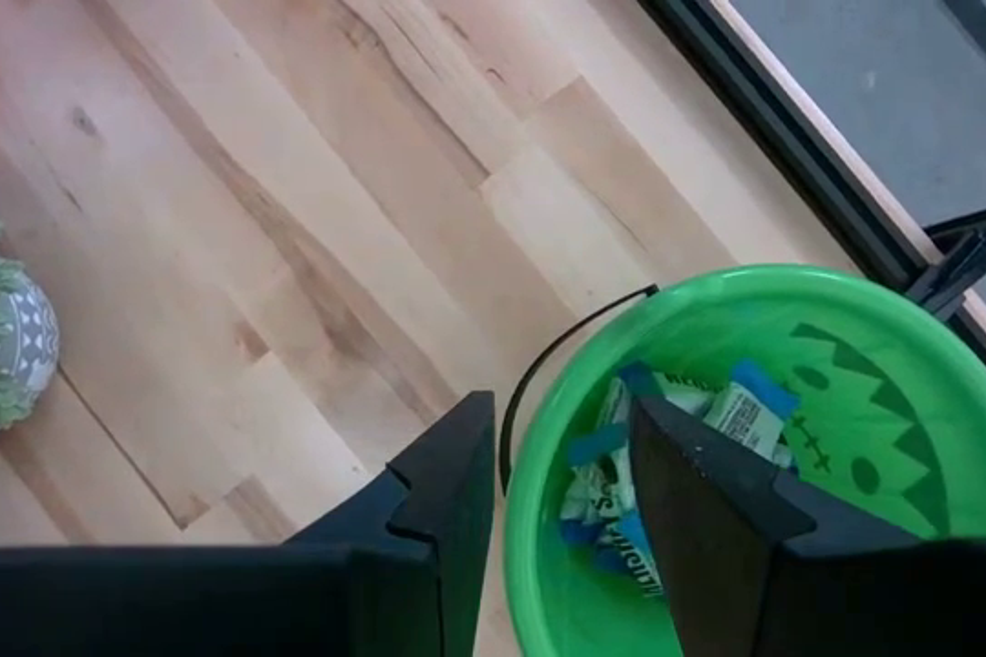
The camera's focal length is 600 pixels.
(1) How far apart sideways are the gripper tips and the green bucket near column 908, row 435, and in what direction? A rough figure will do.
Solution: right 13 cm
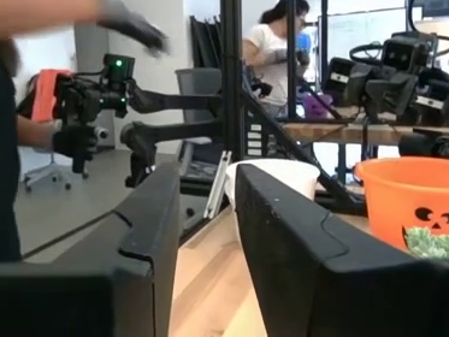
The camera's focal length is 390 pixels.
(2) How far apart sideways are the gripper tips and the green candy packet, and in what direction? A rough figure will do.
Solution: right 18 cm
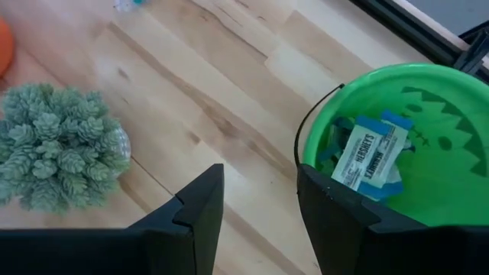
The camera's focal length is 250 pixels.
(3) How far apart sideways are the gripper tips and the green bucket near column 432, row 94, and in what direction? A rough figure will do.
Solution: right 15 cm
